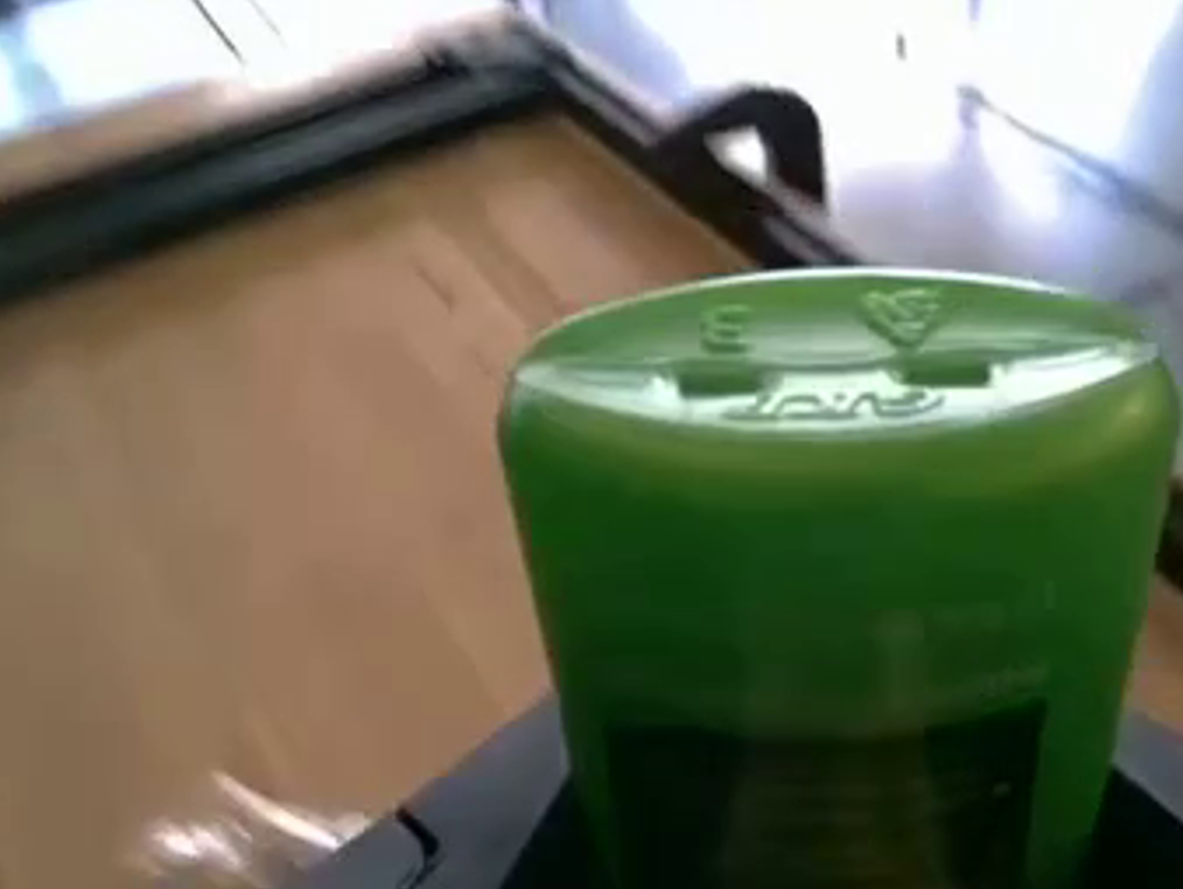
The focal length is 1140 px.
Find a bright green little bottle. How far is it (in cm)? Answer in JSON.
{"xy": [838, 687], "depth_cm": 6.6}
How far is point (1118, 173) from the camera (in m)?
2.095
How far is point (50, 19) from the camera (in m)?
2.892
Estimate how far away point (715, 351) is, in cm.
7.2
